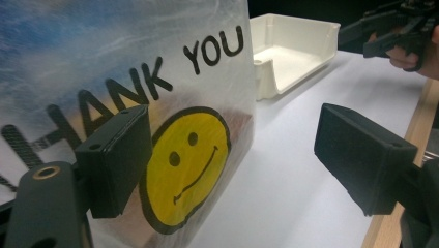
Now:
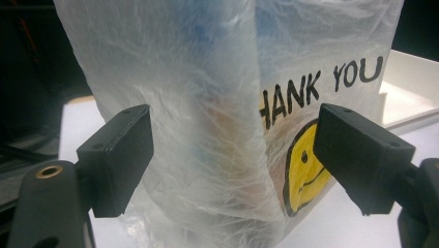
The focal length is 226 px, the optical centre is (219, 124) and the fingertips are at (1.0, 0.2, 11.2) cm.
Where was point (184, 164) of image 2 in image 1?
out of view
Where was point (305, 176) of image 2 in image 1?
[184, 179]
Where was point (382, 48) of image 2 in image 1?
[237, 16]
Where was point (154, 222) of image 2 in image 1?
out of view
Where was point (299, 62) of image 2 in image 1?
[116, 54]
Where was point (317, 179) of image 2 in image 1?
[203, 175]
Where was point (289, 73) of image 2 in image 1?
[102, 72]
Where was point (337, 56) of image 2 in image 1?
[180, 35]
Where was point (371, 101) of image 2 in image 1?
[247, 74]
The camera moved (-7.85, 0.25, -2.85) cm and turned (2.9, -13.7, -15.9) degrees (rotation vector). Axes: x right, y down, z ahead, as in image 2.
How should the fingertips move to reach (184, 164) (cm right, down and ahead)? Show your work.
In image 1: out of view, so can't triangulate
Estimated depth ≈ 16.4 cm
Right of the camera = (x − centre x) × depth ÷ focal length = (184 − 219) × 16.4 ÷ 226 = -2.5 cm
Down from the camera = (y − centre y) × depth ÷ focal length = (164 − 124) × 16.4 ÷ 226 = 2.9 cm
Offset = (right, down, depth) − fingertips = (-2.5, 2.9, 16.4) − (1.0, 0.2, 11.2) = (-3.5, 2.7, 5.2) cm
Between the fingers? no
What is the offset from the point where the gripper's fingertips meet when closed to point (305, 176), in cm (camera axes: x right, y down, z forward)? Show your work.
In image 1: (184, 179)
Lens distortion: small
With the camera's turn undone = (184, 179) rotated by (-2.9, 13.7, 15.9) degrees = (222, 186)
Shift in x = 222 − 305 = -83 px
Pixels from centre = 222 − 219 = 3 px
Depth = (focal length × move right − pixels from centre × move ahead) ÷ shift = (226 × (-7.85) − 3 × (-2.85)) ÷ (-83) = (-1774.1 − (-8.55)) ÷ (-83) = -1765.55 ÷ (-83) = 21.3 cm
Right of the camera = (x − centre x) × depth ÷ focal length = (305 − 219) × 21.3 ÷ 226 = 8.1 cm
Down from the camera = (y − centre y) × depth ÷ focal length = (176 − 124) × 21.3 ÷ 226 = 4.9 cm
Offset = (right, down, depth) − fingertips = (8.1, 4.9, 21.3) − (1.0, 0.2, 11.2) = (7.1, 4.7, 10.1) cm
Between the fingers? no
